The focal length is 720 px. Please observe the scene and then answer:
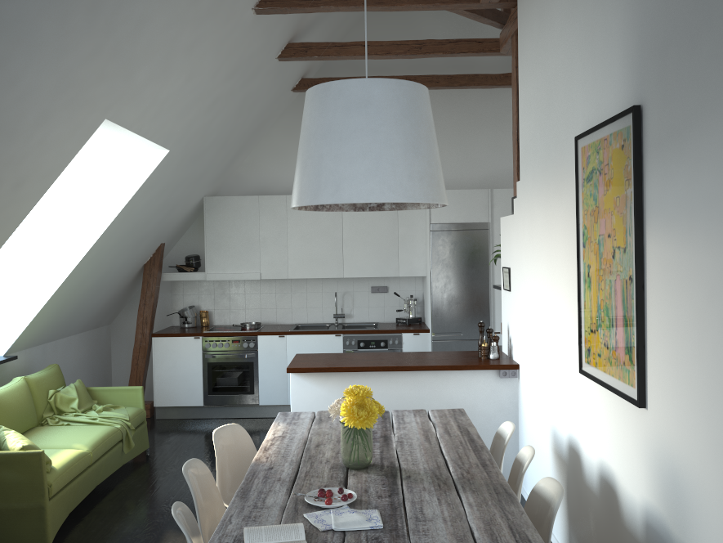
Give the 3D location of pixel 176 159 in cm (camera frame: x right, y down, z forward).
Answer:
(-157, -95, 613)

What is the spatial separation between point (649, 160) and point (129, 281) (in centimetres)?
611

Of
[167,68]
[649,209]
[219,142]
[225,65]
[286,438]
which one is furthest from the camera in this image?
[219,142]

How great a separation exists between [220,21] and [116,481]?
139 inches

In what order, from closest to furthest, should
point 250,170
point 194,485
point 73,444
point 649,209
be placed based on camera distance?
point 649,209, point 194,485, point 73,444, point 250,170

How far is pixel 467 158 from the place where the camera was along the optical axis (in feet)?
27.1

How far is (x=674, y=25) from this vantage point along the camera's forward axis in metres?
2.52

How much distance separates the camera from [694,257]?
2.40 metres

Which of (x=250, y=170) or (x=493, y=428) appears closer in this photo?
(x=493, y=428)

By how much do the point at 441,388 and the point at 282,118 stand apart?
4215mm

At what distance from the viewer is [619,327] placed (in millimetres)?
3057

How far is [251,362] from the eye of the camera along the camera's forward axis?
7.60m

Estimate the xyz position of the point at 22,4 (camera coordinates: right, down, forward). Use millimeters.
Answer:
(-1389, -1093, 2947)

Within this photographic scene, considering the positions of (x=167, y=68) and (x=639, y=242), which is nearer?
(x=639, y=242)

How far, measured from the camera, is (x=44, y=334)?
6432 mm

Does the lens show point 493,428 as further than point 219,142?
No

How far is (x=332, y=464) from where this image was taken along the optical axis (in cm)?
332

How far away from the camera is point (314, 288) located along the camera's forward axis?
27.3 ft

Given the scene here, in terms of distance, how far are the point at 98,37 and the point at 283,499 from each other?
2.44 metres

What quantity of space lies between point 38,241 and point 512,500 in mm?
4541

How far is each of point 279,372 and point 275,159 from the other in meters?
2.44

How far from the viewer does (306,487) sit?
300 centimetres

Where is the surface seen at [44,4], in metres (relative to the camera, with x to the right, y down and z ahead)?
(-1.35, -1.14, 3.07)
